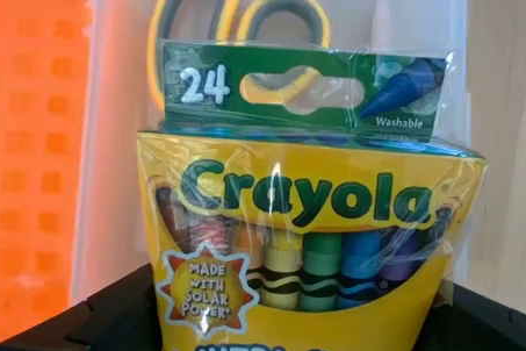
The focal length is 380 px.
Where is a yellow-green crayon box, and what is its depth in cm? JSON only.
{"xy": [257, 190], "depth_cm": 7.0}
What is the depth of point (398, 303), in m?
0.076
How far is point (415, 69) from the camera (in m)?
0.079
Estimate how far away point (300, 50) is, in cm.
7.8
